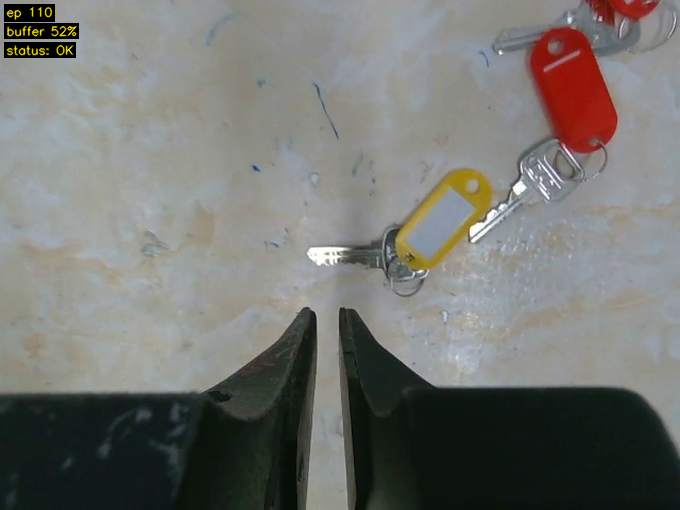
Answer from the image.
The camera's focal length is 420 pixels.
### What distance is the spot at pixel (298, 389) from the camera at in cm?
8.2

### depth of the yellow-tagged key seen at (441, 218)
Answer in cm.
17.8

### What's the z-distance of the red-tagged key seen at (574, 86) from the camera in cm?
15.8

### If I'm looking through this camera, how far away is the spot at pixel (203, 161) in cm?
18.3

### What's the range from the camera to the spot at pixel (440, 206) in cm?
17.7

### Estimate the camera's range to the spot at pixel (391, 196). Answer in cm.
17.9

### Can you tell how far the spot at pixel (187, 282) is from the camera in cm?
19.6

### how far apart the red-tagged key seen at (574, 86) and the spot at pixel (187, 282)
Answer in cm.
18.3

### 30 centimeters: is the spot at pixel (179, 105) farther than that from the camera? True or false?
false

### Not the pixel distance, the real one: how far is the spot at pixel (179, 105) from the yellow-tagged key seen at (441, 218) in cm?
12.3

